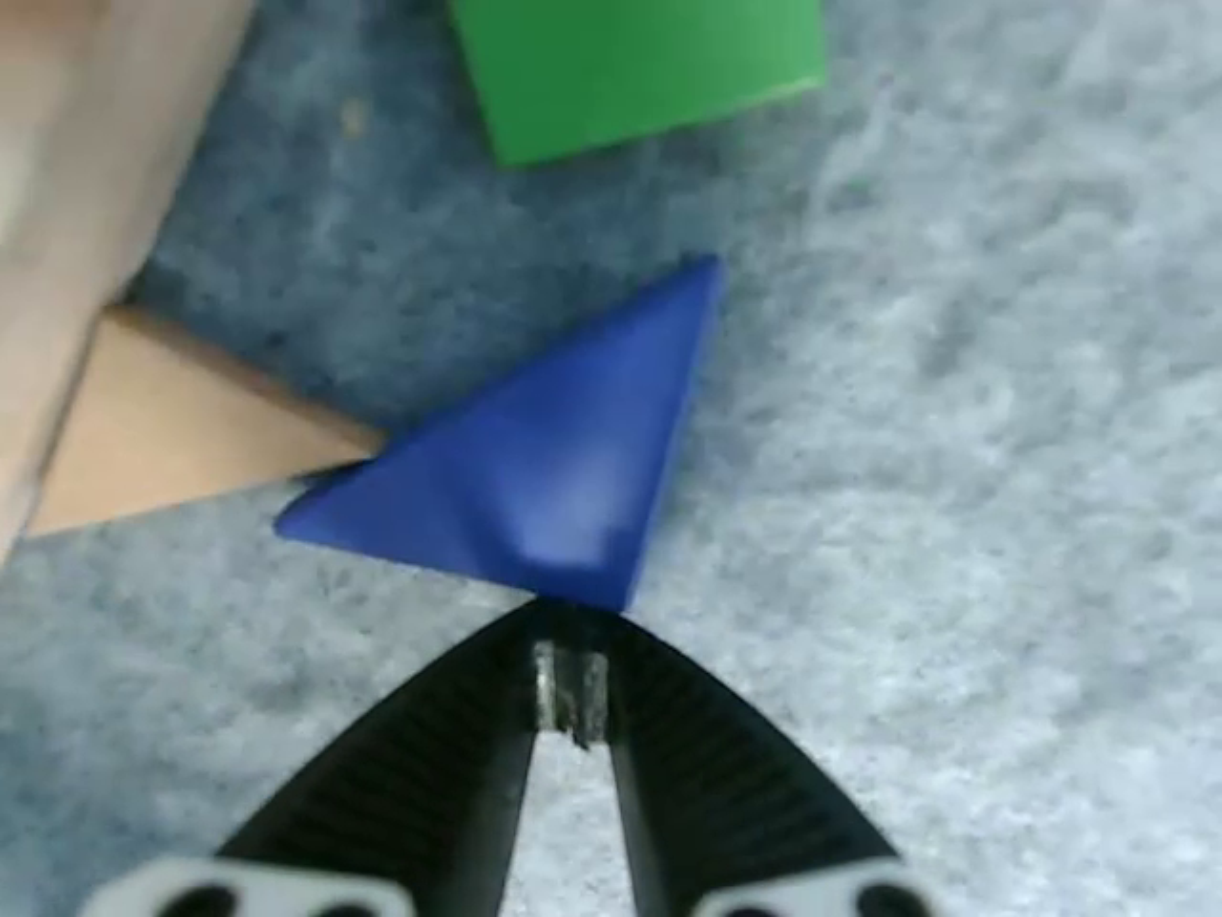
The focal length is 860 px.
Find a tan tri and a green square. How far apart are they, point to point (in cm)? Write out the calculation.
Tan tri: at (172, 447), depth ~ 10.5 cm
Green square: at (638, 67), depth ~ 8.6 cm
Gap in the image plane ~ 6.8 cm
Depth gap = 10.5 - 8.6 = 1.9 cm
Straight-line distance = sqrt(gap in the image plane**2 + depth gap**2) = sqrt(6.8**2 + 1.9**2) = 7.1 cm
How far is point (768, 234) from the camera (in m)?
0.10
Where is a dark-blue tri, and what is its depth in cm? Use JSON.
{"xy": [545, 469], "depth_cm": 10.7}
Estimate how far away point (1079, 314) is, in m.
0.10
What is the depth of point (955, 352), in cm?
10.6
